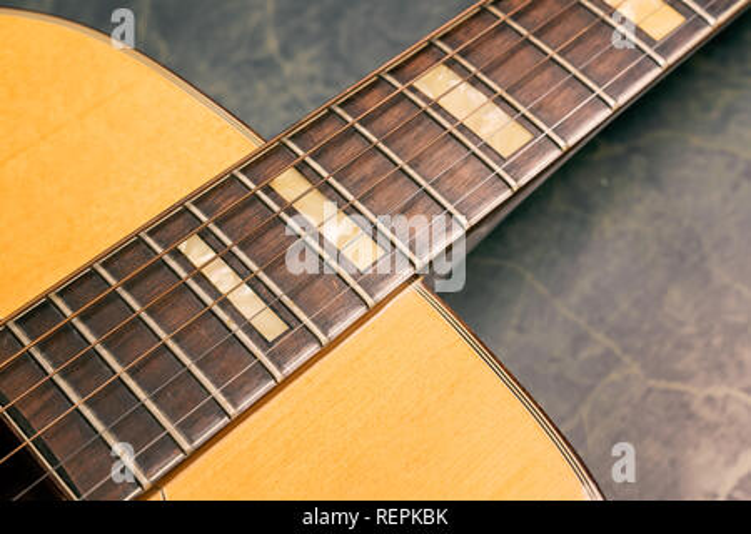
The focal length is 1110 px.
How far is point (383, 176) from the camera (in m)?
0.330
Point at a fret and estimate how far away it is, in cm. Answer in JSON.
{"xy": [167, 342], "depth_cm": 30.9}
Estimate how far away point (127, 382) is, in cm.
30.5
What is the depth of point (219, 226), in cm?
32.4
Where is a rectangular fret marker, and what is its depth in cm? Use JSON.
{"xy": [474, 110], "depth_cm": 33.7}
